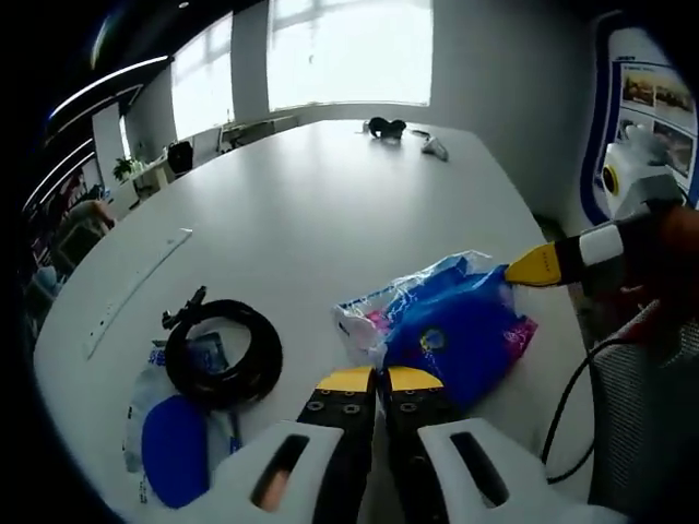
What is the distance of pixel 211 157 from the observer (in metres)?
1.714

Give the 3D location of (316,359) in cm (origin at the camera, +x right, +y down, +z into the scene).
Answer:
(-4.3, 7.0, 16.5)

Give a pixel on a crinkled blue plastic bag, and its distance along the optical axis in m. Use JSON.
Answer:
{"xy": [460, 338], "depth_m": 0.133}

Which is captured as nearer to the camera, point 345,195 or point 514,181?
point 345,195

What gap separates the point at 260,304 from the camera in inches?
8.04

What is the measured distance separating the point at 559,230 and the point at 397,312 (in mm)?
2492

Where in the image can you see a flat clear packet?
(134, 425)

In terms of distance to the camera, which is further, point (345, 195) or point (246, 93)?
point (246, 93)

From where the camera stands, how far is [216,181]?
1.656 ft

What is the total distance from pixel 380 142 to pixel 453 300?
76.9cm

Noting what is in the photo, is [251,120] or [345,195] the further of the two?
[251,120]

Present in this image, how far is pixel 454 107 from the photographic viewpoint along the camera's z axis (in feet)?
5.135

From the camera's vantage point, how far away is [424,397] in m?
0.078

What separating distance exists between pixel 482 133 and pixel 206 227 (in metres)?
2.152

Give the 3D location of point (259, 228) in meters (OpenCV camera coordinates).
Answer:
(-0.164, -0.059, 0.305)

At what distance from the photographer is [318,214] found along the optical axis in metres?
0.330

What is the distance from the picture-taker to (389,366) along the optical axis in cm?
11.4

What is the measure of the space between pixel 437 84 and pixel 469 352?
7.208 feet

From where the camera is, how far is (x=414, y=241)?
0.280 m

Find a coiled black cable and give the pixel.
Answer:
(221, 353)
